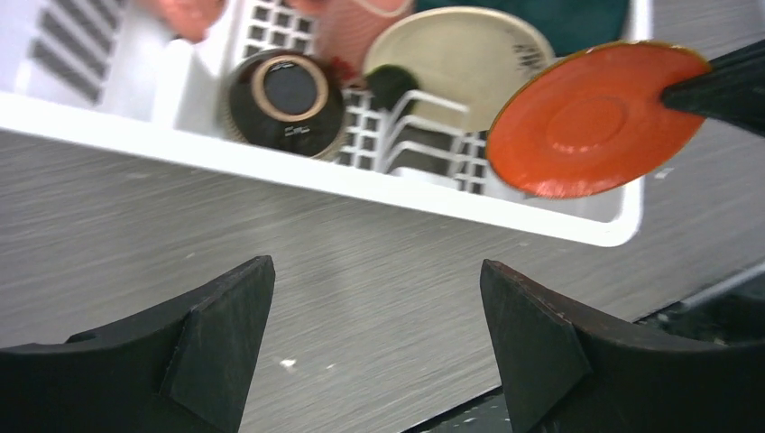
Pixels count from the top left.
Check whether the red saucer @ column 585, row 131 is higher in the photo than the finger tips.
Yes.
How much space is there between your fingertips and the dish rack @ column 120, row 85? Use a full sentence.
The separation between the fingertips and the dish rack measures 29.3 centimetres.
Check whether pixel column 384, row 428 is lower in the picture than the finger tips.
Yes.
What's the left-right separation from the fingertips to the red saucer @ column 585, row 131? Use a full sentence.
To line the gripper up with the red saucer @ column 585, row 131, it needs to move 13.1 centimetres to the right.
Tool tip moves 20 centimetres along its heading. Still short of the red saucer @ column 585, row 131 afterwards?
no
